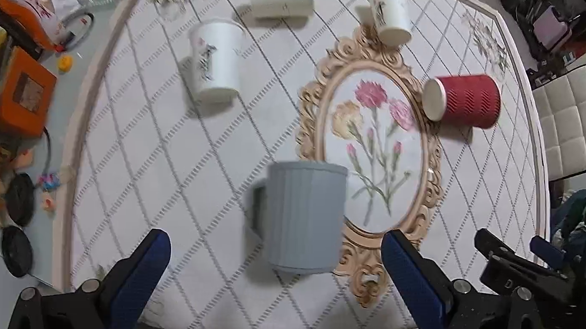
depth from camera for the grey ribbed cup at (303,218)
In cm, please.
roughly 21.9 cm
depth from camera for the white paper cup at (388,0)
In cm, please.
roughly 31.5 cm
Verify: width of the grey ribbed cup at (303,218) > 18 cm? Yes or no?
no
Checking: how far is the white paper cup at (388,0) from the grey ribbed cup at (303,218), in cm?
roughly 34.1 cm
